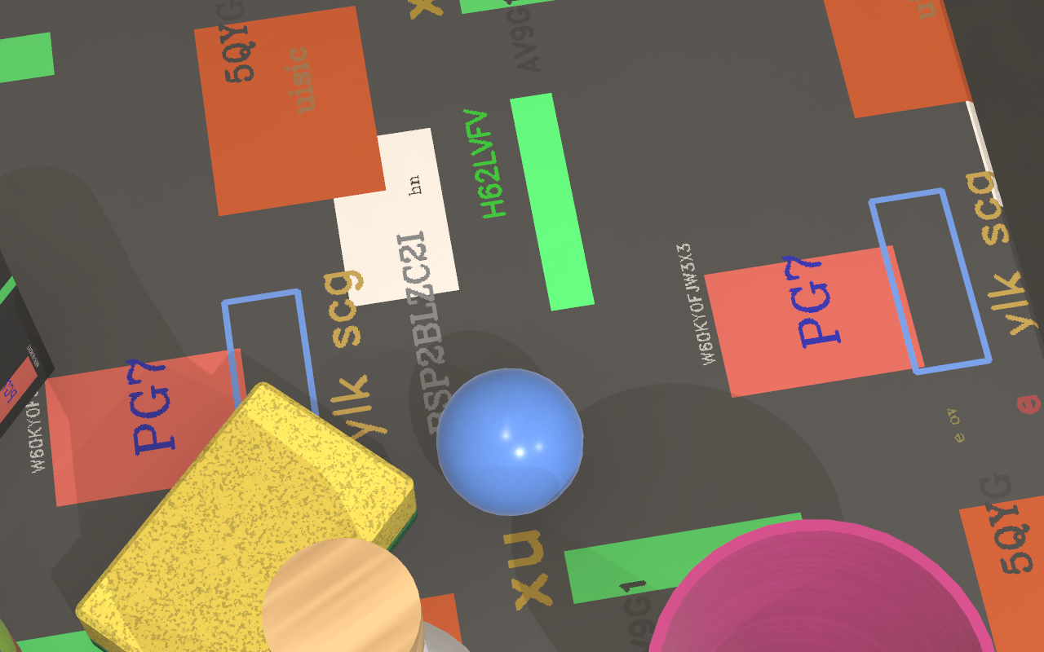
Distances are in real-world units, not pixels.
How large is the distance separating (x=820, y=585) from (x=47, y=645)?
22.6cm

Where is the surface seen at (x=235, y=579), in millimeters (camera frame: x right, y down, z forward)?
(-80, 71, 659)

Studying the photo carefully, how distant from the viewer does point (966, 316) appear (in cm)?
72.3

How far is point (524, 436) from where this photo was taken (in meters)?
0.663

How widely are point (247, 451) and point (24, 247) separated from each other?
11.5cm

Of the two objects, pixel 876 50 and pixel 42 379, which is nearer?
pixel 42 379

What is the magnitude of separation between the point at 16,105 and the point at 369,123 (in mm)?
114

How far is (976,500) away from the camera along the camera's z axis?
0.698 m

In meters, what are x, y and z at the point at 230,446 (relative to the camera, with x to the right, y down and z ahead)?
(-0.084, 0.034, 0.675)

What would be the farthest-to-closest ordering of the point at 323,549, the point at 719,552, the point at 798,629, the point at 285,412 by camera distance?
1. the point at 285,412
2. the point at 798,629
3. the point at 719,552
4. the point at 323,549

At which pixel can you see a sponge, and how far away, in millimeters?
[242,530], 665 millimeters

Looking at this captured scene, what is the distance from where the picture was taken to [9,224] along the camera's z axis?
73.8 cm

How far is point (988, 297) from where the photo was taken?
72.6 centimetres

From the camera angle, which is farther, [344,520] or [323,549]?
[344,520]

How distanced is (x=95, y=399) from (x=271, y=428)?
0.221ft

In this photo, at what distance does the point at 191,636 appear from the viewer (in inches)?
25.66

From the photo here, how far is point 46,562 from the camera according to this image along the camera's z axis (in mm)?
692

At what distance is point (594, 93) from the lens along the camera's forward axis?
757 millimetres
